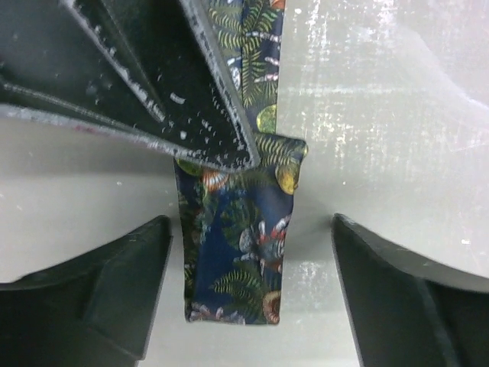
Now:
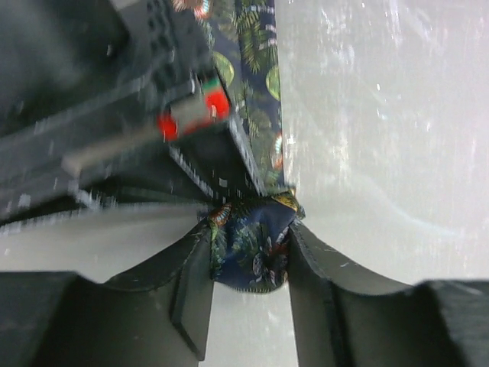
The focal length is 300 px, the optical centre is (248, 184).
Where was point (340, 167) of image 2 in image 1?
[380, 18]
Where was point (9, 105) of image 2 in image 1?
out of view
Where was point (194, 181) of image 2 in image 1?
moved
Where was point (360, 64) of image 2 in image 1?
out of view
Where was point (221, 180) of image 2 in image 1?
moved
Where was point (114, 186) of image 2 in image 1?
moved
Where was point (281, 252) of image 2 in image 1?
moved
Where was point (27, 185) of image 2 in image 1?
out of view
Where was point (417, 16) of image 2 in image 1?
out of view
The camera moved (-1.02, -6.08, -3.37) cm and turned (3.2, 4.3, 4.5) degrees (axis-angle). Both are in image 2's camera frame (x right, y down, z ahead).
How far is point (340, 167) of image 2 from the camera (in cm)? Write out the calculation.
Match in image 1: (380, 18)
Lens distortion: small
Corrected for the turn = (380, 18) rotated by (-3.2, -4.3, -4.5) degrees = (339, 35)
Disparity in y = 35 - 167 = -132 px
Pixels from centre = 35 - 184 = -149 px
Depth = (focal length * move down - pixels from centre * move ahead) / disparity = (300 * (-6.08) - (-149) * (-3.37)) / (-132) = (-1824 - 502.13) / (-132) = -2326.13 / (-132) = 17.6 cm
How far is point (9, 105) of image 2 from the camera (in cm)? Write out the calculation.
Match in image 1: out of view, so can't triangulate
Depth by eye ~ 7.6 cm
